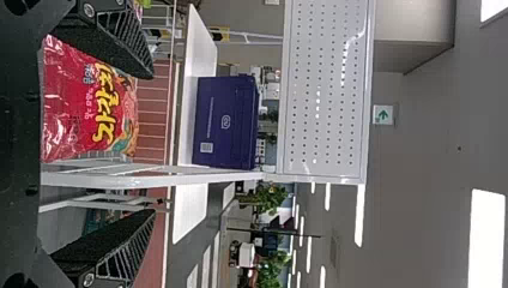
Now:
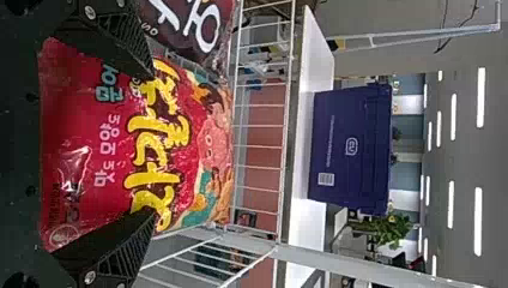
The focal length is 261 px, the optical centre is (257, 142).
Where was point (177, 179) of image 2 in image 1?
[114, 121]
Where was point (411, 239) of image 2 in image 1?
[287, 206]
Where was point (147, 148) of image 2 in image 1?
[102, 105]
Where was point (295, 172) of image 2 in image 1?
[181, 141]
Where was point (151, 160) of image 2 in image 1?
[104, 110]
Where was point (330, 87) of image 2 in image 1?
[213, 73]
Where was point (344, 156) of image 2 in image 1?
[220, 129]
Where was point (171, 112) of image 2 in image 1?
[111, 89]
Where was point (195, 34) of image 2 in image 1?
hidden
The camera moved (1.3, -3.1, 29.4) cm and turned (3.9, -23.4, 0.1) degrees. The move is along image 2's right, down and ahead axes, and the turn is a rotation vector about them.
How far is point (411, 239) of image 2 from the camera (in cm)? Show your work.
Same point in image 1: (287, 206)
Lens distortion: small
With the camera's turn undone = (287, 206) rotated by (-3.9, 23.4, -0.1) degrees = (410, 236)
Parallax in y = 236 - 239 = -3 px, too small to triangulate
Estimated depth ~ 770.4 cm
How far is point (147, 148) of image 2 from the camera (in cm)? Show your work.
Same point in image 1: (102, 105)
Lens distortion: small
With the camera's turn undone = (102, 105) rotated by (-3.9, 23.4, -0.1) degrees = (224, 127)
Parallax in x = 224 - 147 = 77 px
Pixels from centre = 224 - 257 = -33 px
Depth = (focal length * move right - pixels from centre * move ahead) / parallax = (261 * 1.3 - (-33) * 29.4) / 77 = (339.3 - (-970.2)) / 77 = 1309.5 / 77 = 17.0 cm
